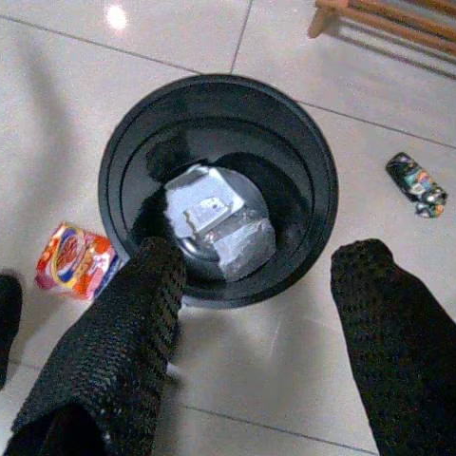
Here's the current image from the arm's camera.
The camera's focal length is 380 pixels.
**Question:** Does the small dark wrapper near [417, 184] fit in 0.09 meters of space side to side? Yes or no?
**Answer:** Yes.

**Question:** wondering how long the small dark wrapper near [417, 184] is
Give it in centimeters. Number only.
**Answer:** 12.7

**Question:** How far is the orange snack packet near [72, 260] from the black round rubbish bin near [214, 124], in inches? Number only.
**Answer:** 12.1

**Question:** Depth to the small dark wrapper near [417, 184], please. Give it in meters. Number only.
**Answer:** 0.659

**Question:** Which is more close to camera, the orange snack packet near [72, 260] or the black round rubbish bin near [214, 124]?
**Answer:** black round rubbish bin

